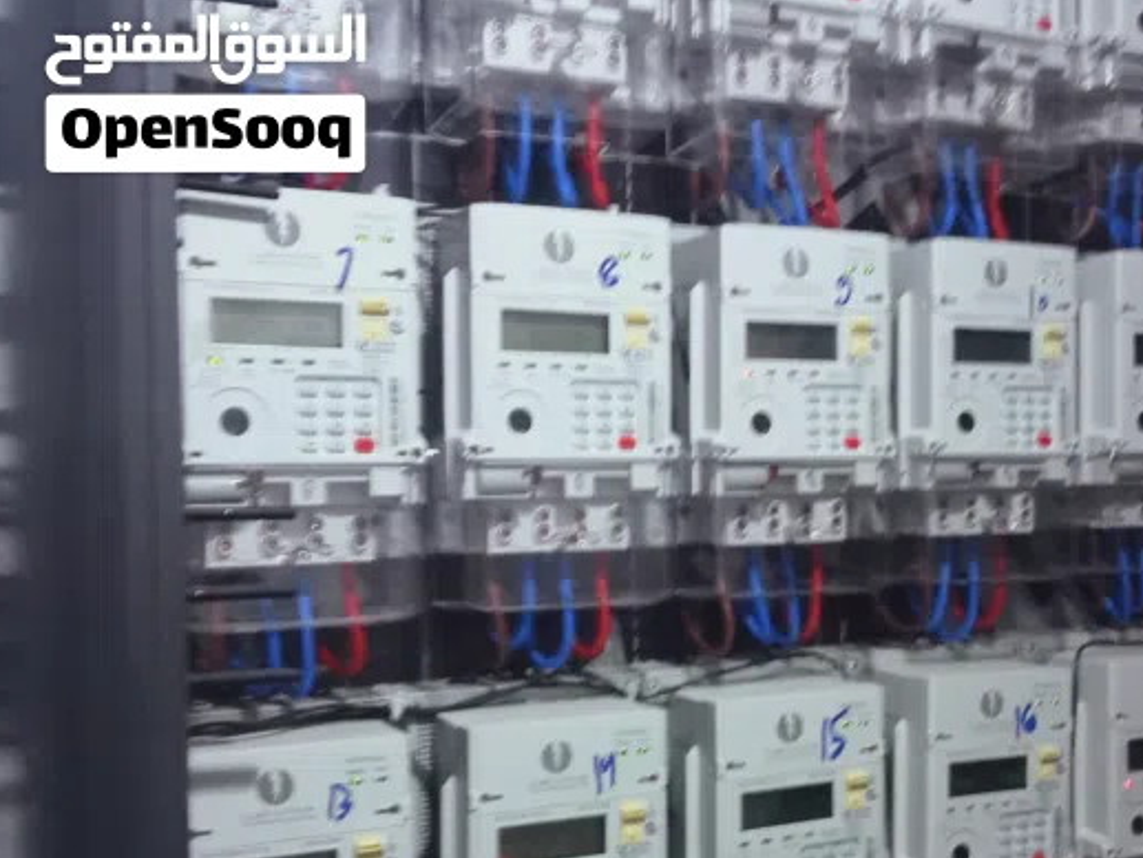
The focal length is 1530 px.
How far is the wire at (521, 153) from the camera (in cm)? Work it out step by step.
Edge pixels: (525, 99), (513, 202)
True size ≈ 6.3 cm
Size in the image = √((525 − 513)² + (202 − 99)²) = 104 px
Depth = focal length × true size ÷ size in the image = 1530 × 6.3 ÷ 104 = 92.7 cm
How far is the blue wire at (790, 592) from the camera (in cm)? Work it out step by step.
Edge pixels: (789, 549), (789, 646)
True size ≈ 6.1 cm
Size in the image = 646 − 549 = 97 px
Depth = focal length × true size ÷ size in the image = 1530 × 6.1 ÷ 97 = 96.2 cm
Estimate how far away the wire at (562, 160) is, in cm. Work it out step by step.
Edge pixels: (555, 110), (571, 207)
True size ≈ 6.1 cm
Size in the image = √((571 − 555)² + (207 − 110)²) = 98 px
Depth = focal length × true size ÷ size in the image = 1530 × 6.1 ÷ 98 = 95.2 cm
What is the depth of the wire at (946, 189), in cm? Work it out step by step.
Edge pixels: (950, 143), (944, 235)
True size ≈ 6.7 cm
Size in the image = √((950 − 944)² + (235 − 143)²) = 92 px
Depth = focal length × true size ÷ size in the image = 1530 × 6.7 ÷ 92 = 111.4 cm
